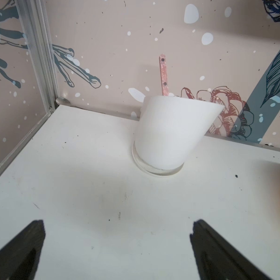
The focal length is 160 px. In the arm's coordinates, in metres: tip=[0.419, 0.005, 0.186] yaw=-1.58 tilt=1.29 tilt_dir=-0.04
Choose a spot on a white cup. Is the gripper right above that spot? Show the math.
White cup: at (170, 130)
Going straight down, the gripper lands at: (107, 277)
Error right in the picture ≈ 0.089 m
Error up in the picture ≈ 0.155 m
Picture right, in the arm's axes = (cos(yaw), sin(yaw)) = (cos(-1.58), sin(-1.58)) = (-0.009, -1.000)
Picture up, in the arm's axes = (-sin(yaw), cos(yaw)) = (1.000, -0.009)
Move = error right × picture right + error up × picture up = 0.089 × (-0.009, -1.000) + 0.155 × (1.000, -0.009) = (0.154, -0.090) m
Goal = tip + move = (0.419, 0.005) + (0.154, -0.090) = (0.573, -0.085) m
Length of the move = √(0.154² + (-0.090)²) = 0.178 m
Lined up (within 0.02 m)? 0.178 ≥ 0.02, so no
